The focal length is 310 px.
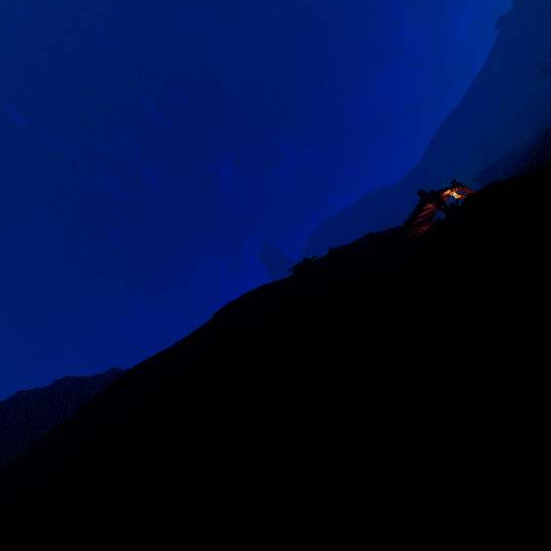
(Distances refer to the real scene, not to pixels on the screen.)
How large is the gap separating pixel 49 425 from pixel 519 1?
379ft

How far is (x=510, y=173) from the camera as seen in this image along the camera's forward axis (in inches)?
1505

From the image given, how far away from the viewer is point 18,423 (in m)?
24.4

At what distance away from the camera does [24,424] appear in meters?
24.2

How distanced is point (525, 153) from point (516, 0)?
67.0m

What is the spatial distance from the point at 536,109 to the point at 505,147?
7.44m

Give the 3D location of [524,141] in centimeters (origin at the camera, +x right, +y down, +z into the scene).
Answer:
(4305, -2296, 5327)

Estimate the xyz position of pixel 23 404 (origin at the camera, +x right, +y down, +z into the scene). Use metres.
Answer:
(-21.83, 11.29, 27.20)

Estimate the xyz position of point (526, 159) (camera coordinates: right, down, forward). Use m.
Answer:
(26.60, -12.13, 32.59)

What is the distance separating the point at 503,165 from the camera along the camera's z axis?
52342 mm

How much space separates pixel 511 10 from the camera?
75275mm

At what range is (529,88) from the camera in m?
67.1

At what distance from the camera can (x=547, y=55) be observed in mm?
60097

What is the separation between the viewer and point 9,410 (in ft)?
85.7

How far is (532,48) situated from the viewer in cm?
6683
